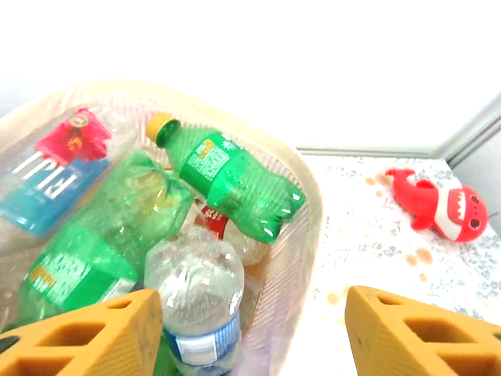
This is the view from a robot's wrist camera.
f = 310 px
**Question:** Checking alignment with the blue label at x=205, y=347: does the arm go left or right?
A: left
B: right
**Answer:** A

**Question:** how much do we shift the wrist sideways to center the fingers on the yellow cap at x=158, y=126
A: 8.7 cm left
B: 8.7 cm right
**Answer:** A

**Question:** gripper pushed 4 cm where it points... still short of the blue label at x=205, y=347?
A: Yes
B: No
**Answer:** A

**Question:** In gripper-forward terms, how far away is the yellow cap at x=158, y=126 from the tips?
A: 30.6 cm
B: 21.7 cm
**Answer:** B

